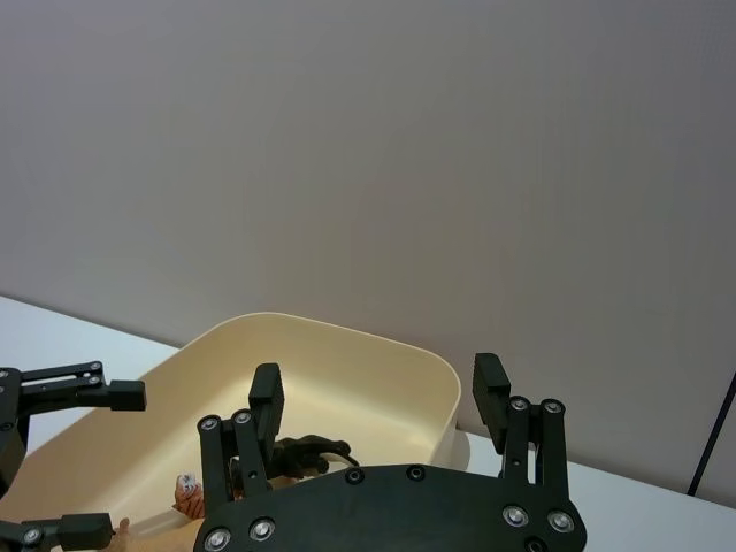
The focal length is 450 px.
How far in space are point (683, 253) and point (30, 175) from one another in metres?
0.640

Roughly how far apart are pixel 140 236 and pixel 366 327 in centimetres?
27.1

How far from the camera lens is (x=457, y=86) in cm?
27.6

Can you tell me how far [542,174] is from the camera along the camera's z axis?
0.910 ft

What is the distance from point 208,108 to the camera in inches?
14.44

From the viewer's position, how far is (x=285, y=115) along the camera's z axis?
0.338m

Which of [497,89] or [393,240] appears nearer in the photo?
[497,89]

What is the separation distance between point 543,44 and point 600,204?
9.8 cm

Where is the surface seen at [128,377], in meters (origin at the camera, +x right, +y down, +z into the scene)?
(-0.270, 0.115, 0.509)

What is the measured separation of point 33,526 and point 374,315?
0.260 m

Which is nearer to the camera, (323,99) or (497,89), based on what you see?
(497,89)

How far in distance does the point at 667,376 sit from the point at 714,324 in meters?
0.048

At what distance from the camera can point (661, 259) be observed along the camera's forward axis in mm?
270

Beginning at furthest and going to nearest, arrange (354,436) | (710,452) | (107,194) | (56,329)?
(56,329) → (107,194) → (354,436) → (710,452)

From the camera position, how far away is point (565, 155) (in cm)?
26.7

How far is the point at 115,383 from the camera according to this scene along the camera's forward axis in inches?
10.27

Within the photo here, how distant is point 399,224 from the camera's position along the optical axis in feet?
1.114

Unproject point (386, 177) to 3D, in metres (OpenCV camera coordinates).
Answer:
(0.015, -0.071, 0.325)

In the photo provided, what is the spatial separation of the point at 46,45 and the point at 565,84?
0.451m

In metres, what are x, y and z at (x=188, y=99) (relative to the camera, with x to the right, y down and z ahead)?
(-0.147, -0.146, 0.371)

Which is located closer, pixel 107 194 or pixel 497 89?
pixel 497 89

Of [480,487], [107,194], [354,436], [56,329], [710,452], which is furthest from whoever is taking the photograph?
[56,329]

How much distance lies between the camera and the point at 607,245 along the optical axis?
280mm
